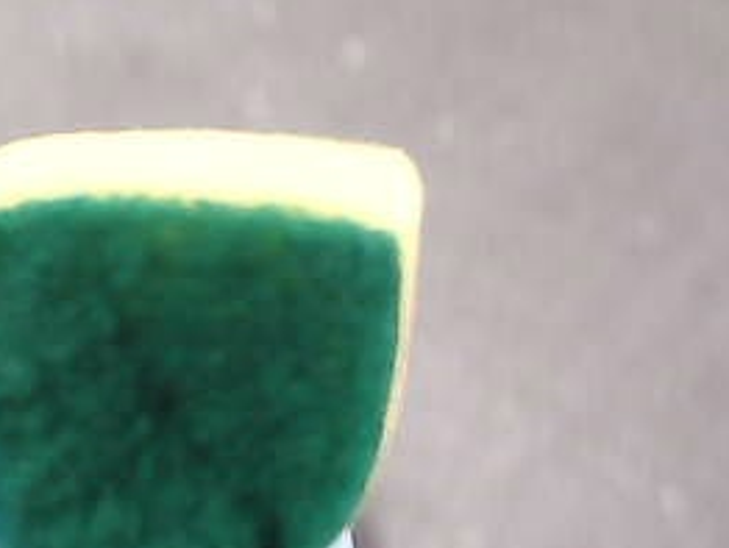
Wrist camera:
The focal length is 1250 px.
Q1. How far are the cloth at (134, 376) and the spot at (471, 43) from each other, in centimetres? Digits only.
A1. 67

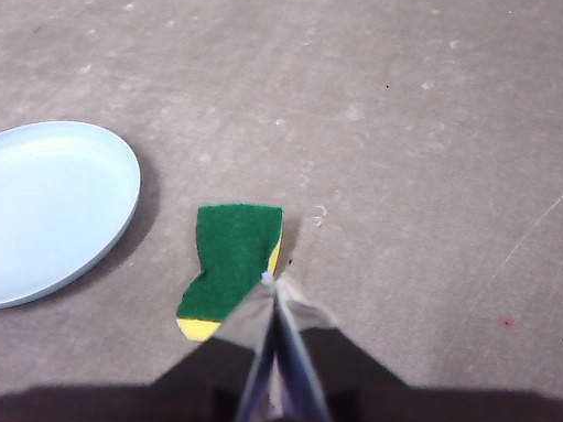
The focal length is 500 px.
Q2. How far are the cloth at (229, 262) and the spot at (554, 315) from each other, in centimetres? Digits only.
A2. 23

